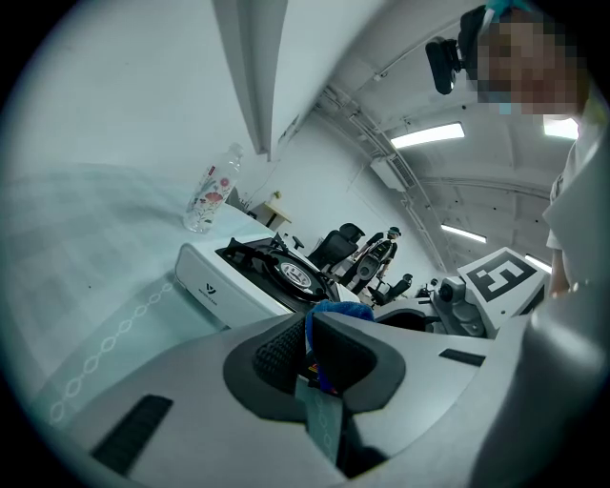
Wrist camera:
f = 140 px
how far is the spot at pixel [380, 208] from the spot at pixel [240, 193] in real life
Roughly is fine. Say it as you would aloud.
three hundred thirty-four centimetres
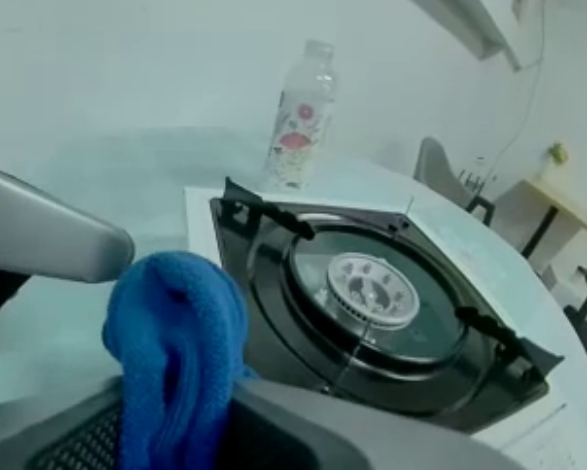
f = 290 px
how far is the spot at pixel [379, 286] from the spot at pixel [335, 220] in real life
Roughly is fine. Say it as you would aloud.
seven centimetres
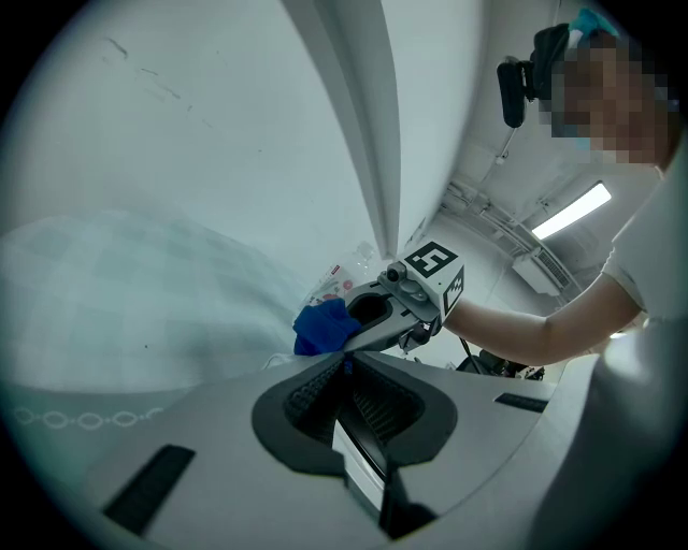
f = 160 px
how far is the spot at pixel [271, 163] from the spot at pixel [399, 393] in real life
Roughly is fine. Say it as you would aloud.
fifty-nine centimetres
